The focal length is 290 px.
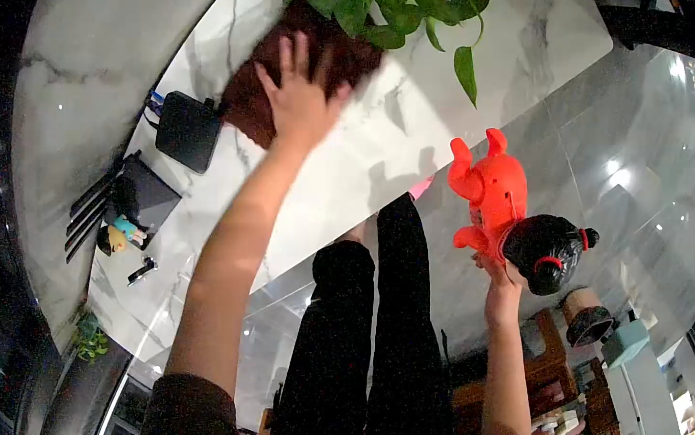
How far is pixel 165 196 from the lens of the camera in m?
0.475

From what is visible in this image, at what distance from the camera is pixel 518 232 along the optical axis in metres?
0.240

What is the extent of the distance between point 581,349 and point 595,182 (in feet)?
2.596

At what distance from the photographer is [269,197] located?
12.11 inches

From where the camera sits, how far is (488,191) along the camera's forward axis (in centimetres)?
25.4

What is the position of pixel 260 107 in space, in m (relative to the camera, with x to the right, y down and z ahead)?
(-0.122, -0.152, 0.376)

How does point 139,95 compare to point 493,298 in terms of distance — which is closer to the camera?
point 493,298

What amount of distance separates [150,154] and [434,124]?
467 mm

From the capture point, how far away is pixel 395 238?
31.03 inches

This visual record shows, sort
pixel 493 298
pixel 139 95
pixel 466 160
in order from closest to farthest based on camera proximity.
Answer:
pixel 466 160, pixel 493 298, pixel 139 95

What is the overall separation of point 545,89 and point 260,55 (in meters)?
0.397

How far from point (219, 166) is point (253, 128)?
96 mm

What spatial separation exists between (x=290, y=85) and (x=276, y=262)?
0.316 metres

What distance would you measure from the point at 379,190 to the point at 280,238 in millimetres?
187

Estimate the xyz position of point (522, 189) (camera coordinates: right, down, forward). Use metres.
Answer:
(0.170, -0.027, 0.249)

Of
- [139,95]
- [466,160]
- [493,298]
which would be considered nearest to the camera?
[466,160]

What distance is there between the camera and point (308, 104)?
1.108 ft

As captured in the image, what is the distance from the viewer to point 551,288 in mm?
198

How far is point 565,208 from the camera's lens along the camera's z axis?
83.0 centimetres

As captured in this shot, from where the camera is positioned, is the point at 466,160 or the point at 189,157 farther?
the point at 189,157

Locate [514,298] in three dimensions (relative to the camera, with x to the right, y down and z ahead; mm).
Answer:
(189, 93, 285)

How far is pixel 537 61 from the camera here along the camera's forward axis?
29.3 centimetres
